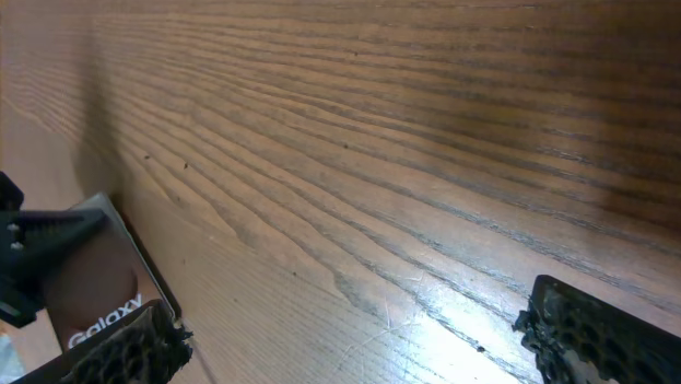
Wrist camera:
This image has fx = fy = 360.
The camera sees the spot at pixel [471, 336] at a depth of 6 in.
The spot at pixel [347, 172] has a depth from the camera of 7 in.
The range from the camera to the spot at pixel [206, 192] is 10 in.
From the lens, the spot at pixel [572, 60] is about 5 in away.
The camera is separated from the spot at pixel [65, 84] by 16 in.
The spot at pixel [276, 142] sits 8 in from the camera.
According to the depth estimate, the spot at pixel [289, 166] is 8 in from the camera.
